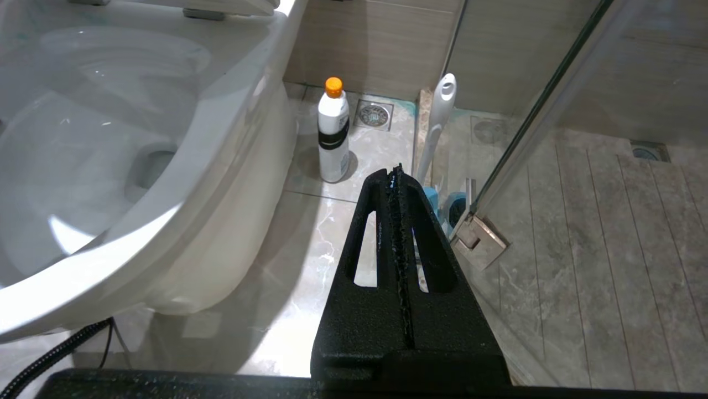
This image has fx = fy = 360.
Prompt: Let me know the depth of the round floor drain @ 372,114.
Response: 95.9 centimeters

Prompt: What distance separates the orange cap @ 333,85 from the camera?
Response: 64.2 centimeters

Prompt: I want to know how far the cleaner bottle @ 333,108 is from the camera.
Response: 66.4 centimeters

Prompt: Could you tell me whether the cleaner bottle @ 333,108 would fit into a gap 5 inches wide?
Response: yes

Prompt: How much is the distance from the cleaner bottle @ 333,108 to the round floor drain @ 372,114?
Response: 31.3 centimeters

